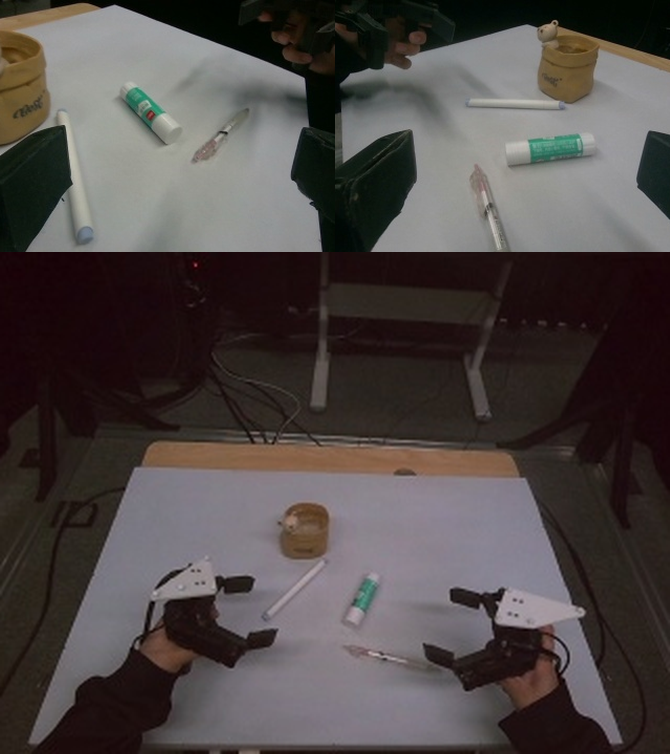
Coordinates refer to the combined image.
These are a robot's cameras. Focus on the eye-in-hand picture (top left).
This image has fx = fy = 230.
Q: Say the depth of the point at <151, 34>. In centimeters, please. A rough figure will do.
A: 50 centimeters
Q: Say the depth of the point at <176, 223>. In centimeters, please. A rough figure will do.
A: 19 centimeters
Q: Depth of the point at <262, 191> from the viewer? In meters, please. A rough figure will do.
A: 0.24 meters
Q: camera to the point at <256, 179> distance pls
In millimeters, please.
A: 253 millimeters
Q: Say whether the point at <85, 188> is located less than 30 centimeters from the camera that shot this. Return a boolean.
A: true
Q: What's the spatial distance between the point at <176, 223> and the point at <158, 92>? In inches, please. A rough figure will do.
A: 8 inches
